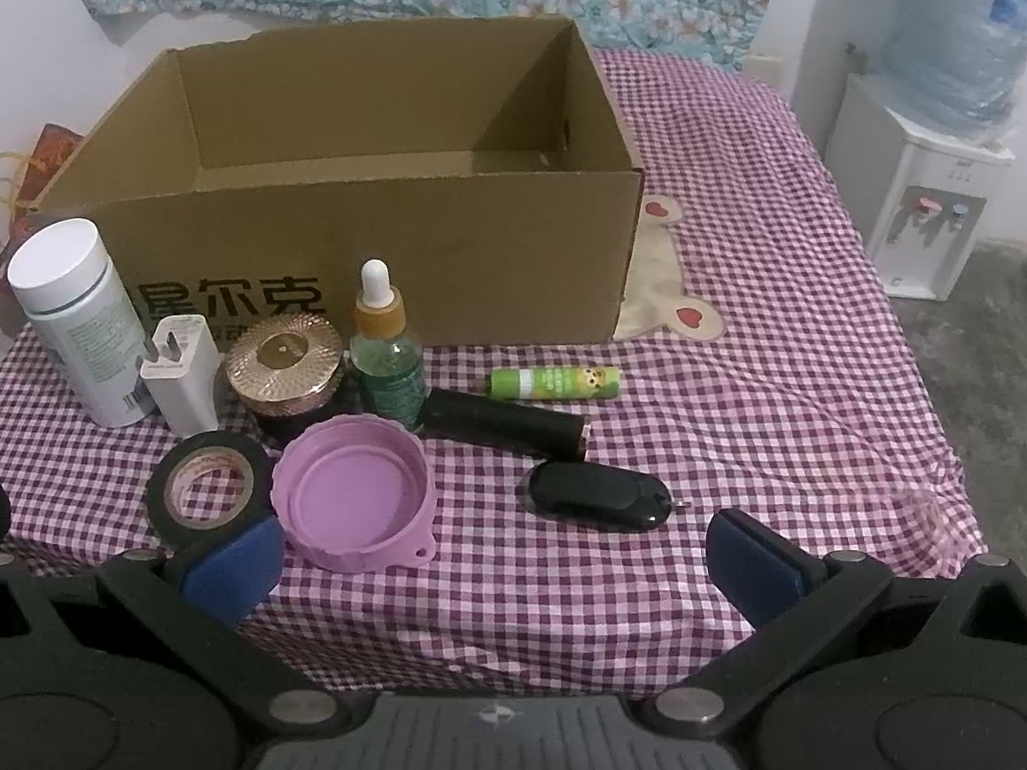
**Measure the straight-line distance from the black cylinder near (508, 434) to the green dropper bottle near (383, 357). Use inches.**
approx 3 in

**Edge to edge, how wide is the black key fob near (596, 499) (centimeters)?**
3 cm

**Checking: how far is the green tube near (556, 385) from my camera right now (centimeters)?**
33 cm or so.

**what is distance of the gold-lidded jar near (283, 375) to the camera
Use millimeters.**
About 294 mm from the camera.

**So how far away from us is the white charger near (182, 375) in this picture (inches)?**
The depth is 11 in.

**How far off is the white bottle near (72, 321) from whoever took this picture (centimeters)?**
26 cm or so.

